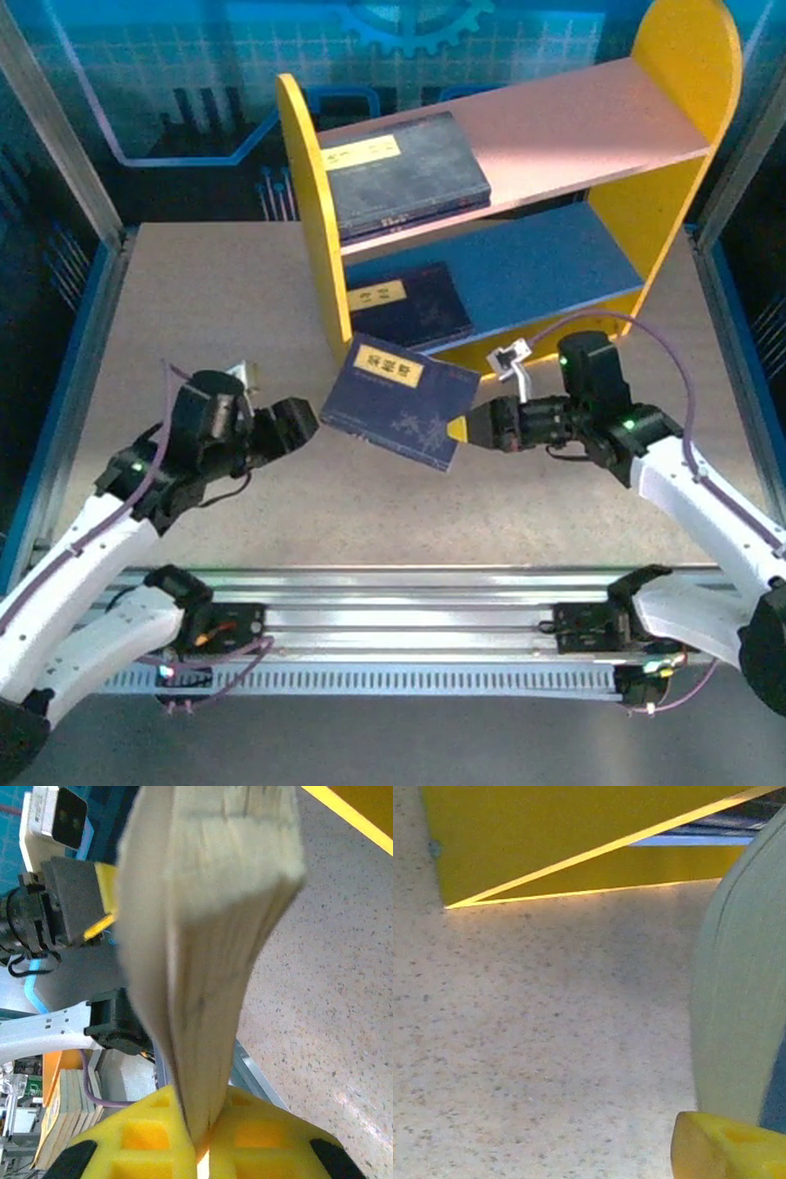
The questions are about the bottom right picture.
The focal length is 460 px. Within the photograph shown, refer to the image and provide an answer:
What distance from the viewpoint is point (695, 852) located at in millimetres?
467

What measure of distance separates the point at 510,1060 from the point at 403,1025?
80 mm

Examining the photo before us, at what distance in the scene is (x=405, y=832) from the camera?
25.8 cm

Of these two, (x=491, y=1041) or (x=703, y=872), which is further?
(x=703, y=872)

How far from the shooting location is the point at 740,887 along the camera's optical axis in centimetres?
14.8

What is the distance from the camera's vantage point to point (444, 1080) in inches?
10.56

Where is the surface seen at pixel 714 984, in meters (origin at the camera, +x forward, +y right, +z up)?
(0.157, 0.040, -0.001)

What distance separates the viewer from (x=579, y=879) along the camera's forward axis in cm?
34.5

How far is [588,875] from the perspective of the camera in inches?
13.89

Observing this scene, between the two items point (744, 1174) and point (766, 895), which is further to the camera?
point (766, 895)

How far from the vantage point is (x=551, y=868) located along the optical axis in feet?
0.688

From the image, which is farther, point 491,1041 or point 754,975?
point 491,1041

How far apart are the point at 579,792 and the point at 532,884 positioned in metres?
0.132

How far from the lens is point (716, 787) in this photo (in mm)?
148

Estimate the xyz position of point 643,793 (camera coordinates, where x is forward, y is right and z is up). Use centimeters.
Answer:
(16.5, 1.9, 6.7)

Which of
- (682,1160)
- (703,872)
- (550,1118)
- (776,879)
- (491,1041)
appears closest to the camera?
(682,1160)

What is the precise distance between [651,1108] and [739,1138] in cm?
33.9

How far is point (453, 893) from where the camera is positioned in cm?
26.3

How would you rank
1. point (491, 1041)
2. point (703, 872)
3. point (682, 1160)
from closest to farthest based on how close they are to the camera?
point (682, 1160) → point (491, 1041) → point (703, 872)

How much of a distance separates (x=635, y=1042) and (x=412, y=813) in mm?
250

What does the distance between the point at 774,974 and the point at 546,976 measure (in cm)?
20.5

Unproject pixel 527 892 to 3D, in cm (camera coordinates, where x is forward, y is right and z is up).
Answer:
(30.8, -4.3, 6.1)

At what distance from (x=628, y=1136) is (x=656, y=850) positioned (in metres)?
0.247
